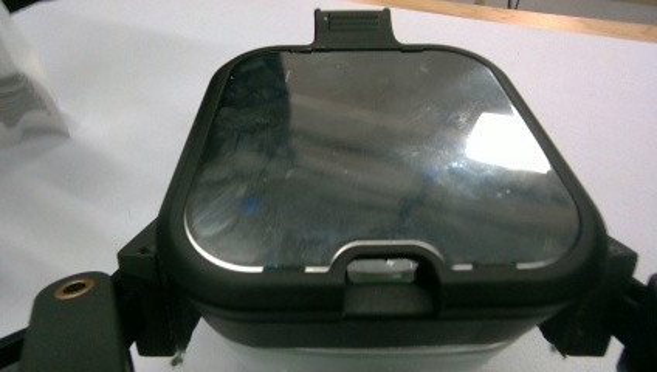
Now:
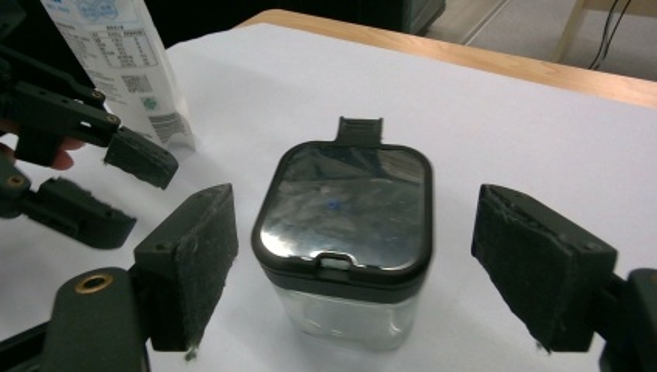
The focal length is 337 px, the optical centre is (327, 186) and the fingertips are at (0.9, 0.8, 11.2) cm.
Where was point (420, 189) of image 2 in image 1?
[509, 103]
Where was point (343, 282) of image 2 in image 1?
[417, 317]
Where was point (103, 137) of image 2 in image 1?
out of view
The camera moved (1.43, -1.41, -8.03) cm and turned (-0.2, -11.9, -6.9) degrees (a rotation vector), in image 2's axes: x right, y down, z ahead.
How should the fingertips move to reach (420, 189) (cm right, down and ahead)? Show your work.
Match in image 1: (509, 103)
Lens distortion: small
Corrected for the turn = (509, 103) rotated by (0.2, 11.9, 6.9) degrees = (623, 119)
Parallax in x = 623 - 420 = 203 px
Pixels from centre = 623 - 327 = 296 px
Depth = (focal length × move right - pixels from centre × move ahead) / parallax = (337 × 1.43 - 296 × (-8.03)) / 203 = (481.91 - (-2376.88)) / 203 = 2858.79 / 203 = 14.1 cm
Right of the camera = (x - centre x) × depth / focal length = (420 - 327) × 14.1 / 337 = 3.9 cm
Down from the camera = (y - centre y) × depth / focal length = (189 - 186) × 14.1 / 337 = 0.1 cm
Offset = (right, down, depth) - fingertips = (3.9, 0.1, 14.1) - (0.9, 0.8, 11.2) = (3.0, -0.7, 2.9) cm
Between the fingers? no
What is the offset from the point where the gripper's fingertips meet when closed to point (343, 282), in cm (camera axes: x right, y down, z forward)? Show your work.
Match in image 1: (417, 317)
Lens distortion: small
Corrected for the turn = (417, 317) rotated by (0.2, 11.9, 6.9) degrees = (479, 341)
Parallax in x = 479 - 343 = 136 px
Pixels from centre = 479 - 327 = 152 px
Depth = (focal length × move right - pixels from centre × move ahead) / parallax = (337 × 1.43 - 152 × (-8.03)) / 136 = (481.91 - (-1220.56)) / 136 = 1702.47 / 136 = 12.5 cm
Right of the camera = (x - centre x) × depth / focal length = (343 - 327) × 12.5 / 337 = 0.6 cm
Down from the camera = (y - centre y) × depth / focal length = (282 - 186) × 12.5 / 337 = 3.6 cm
Offset = (right, down, depth) - fingertips = (0.6, 3.6, 12.5) - (0.9, 0.8, 11.2) = (-0.3, 2.8, 1.3) cm
Between the fingers? no
